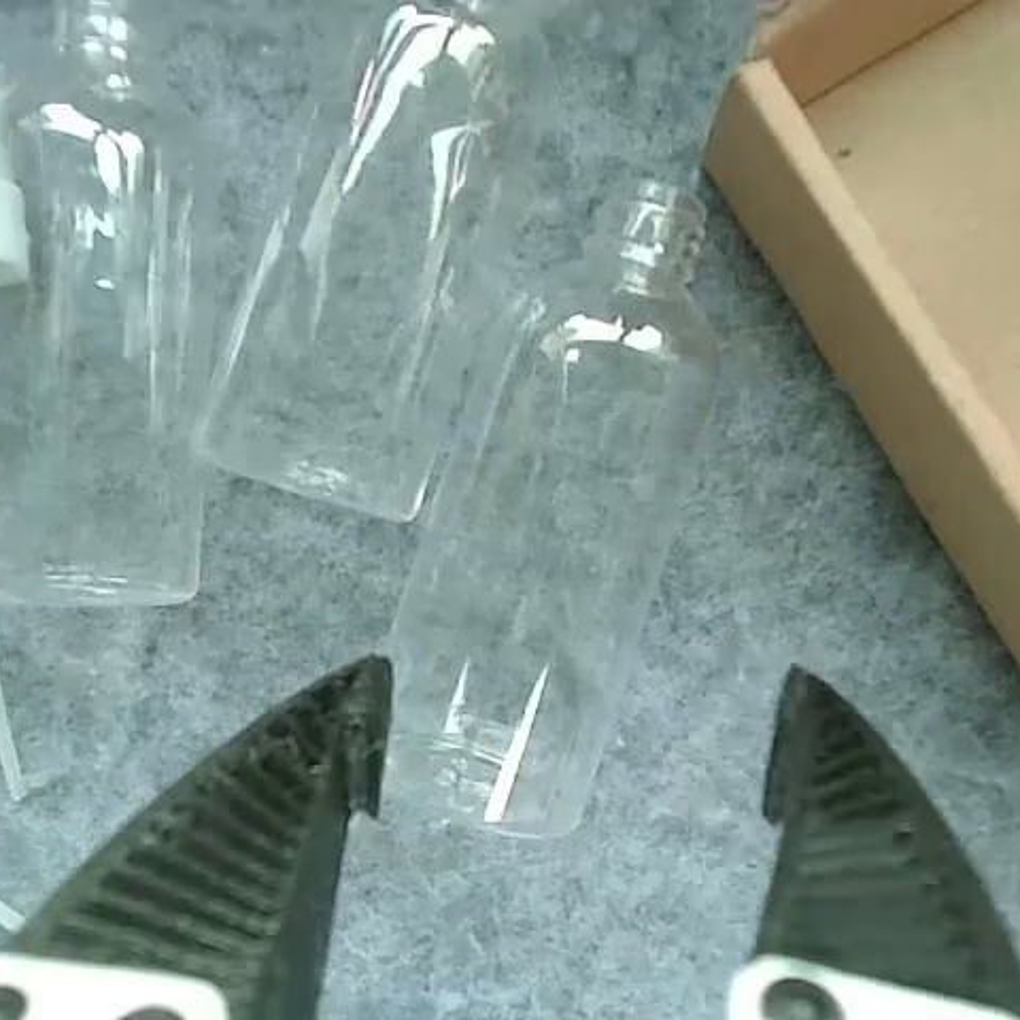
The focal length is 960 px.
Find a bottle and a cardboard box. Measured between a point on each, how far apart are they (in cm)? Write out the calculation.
Bottle: at (557, 515), depth: about 18.9 cm
Cardboard box: at (921, 158), depth: about 18.4 cm
Difference in the image plane: about 9.7 cm
Depth difference = 18.9 - 18.4 = 0.5 cm
Total distance = sqrt(difference in the image plane^2 + depth difference^2) = sqrt(9.7^2 + 0.5^2) = 9.7 cm
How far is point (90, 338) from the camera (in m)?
0.197
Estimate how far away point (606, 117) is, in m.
0.190
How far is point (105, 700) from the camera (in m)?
0.195
